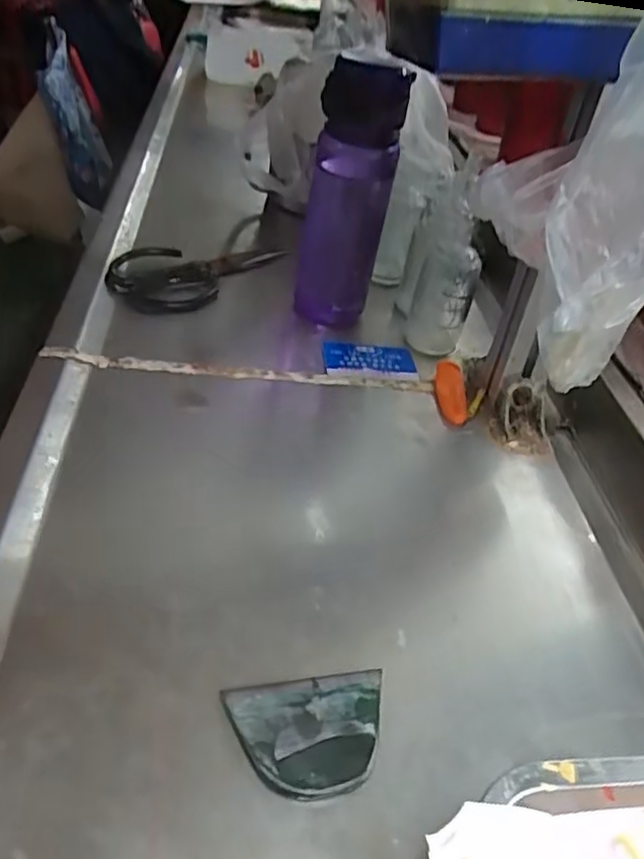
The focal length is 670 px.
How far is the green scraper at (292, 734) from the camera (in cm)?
33.2
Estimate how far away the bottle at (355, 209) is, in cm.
59.3
